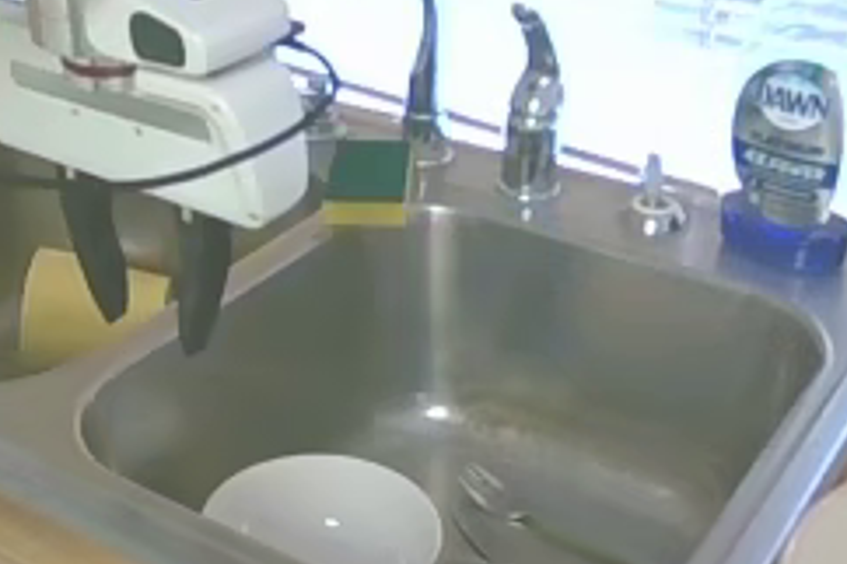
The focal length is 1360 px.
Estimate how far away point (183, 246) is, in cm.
69.1
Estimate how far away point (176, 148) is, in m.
0.654
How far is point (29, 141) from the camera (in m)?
0.727
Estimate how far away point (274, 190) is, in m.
0.640
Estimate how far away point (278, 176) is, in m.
0.640
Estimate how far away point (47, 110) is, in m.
0.707
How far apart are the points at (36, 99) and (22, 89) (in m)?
0.011
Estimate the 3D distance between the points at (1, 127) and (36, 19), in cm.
11.4
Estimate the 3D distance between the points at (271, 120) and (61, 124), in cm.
13.5
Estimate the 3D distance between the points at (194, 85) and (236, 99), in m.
0.020
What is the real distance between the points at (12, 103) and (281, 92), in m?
0.172
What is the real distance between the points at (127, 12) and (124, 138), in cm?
8.4
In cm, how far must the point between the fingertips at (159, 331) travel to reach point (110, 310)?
3.4
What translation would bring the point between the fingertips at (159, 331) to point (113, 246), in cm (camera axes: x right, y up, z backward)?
-2.6, 4.6, -0.3
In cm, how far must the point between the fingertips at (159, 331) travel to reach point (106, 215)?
7.0
